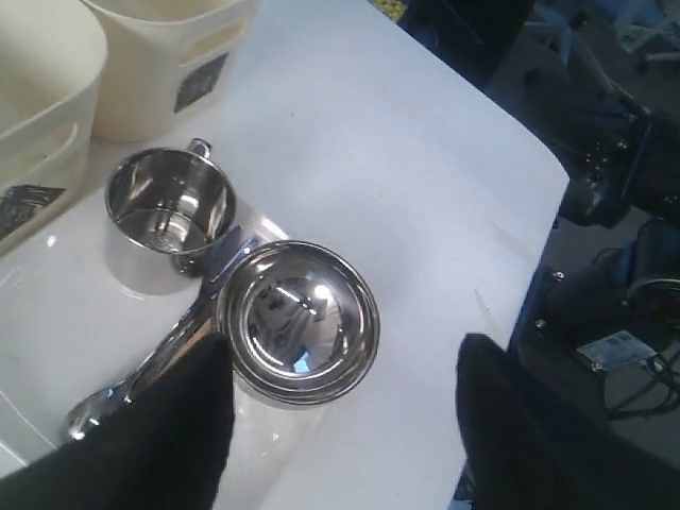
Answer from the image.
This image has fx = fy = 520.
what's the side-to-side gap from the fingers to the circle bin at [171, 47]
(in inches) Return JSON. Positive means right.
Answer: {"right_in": -4.7}
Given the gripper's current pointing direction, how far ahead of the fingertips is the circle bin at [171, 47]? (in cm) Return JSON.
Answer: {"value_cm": 29.0}
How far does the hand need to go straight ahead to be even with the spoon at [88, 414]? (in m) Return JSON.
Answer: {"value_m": 0.168}
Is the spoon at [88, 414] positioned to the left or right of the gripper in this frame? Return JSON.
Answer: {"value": "left"}
